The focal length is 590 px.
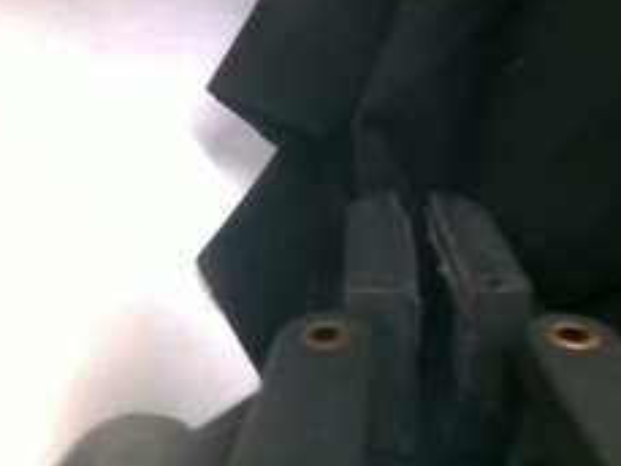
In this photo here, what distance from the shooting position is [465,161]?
0.099 metres

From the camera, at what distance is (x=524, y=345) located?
0.065 m

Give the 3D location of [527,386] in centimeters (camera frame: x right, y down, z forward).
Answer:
(2.4, 1.7, 6.3)

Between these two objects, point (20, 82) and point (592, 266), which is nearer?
point (592, 266)

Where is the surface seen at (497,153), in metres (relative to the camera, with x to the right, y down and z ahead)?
(0.031, -0.013, 0.095)

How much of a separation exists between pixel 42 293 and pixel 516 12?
4.07 inches

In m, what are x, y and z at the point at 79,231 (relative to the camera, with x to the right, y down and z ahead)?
(-0.048, 0.000, 0.128)

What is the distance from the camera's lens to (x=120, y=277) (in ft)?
0.402

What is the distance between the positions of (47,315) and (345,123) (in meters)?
0.070

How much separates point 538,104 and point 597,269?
0.091 ft

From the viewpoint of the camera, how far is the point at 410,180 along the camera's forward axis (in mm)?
100

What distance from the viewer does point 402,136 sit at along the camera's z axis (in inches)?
3.81

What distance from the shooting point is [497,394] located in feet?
0.239

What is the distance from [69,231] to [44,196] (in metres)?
0.011

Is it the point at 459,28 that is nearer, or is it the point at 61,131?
the point at 459,28

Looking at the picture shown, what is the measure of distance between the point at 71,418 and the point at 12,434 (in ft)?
0.034

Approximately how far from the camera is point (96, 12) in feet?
0.496

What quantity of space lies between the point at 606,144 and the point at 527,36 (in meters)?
0.021

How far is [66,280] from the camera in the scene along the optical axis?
123 millimetres

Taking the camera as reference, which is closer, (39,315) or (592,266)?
(592,266)

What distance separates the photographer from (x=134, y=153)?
0.442 feet
